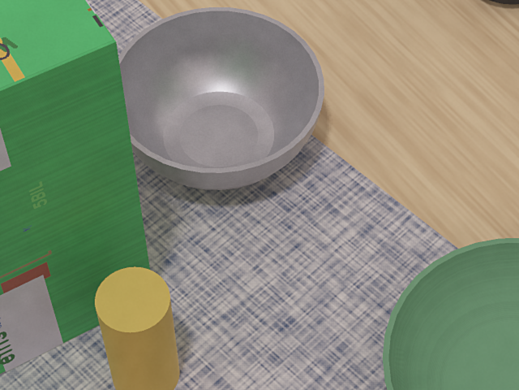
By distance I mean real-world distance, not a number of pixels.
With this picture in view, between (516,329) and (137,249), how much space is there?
0.202 m

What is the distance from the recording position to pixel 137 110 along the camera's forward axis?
67.5 centimetres

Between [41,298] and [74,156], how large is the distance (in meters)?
0.098

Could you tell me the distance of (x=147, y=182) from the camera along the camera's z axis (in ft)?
2.199

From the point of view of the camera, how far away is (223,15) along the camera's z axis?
68.3 cm

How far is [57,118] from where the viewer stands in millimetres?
477

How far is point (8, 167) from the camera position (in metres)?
0.483

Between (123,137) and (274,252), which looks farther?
(274,252)

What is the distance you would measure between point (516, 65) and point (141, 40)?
233mm

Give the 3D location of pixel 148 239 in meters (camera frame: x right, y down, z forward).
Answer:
(-0.061, 0.024, 0.648)

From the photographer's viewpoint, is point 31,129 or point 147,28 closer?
point 31,129

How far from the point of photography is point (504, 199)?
2.184 feet

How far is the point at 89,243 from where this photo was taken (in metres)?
0.555

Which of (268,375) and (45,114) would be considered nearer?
(45,114)

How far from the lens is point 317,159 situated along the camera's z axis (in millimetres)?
679

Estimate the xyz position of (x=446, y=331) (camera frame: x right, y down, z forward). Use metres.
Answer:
(0.097, 0.071, 0.605)

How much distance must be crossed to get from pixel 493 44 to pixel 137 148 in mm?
248
